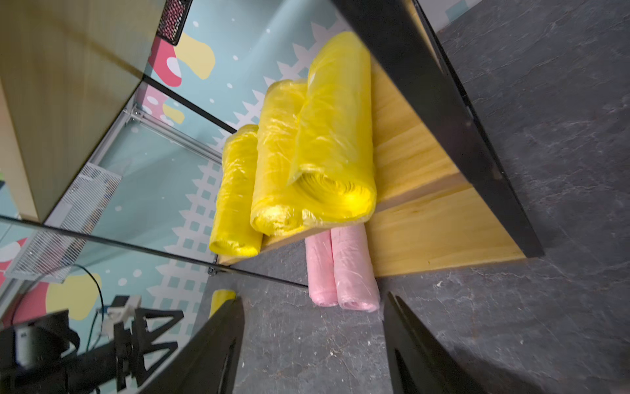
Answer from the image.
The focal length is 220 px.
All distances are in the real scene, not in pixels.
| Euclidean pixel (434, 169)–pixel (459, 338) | 19.9 centimeters. |
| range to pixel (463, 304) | 22.9 centimeters. |
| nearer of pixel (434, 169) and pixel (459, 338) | Pixel (434, 169). |
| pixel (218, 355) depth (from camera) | 7.0 centimeters. |
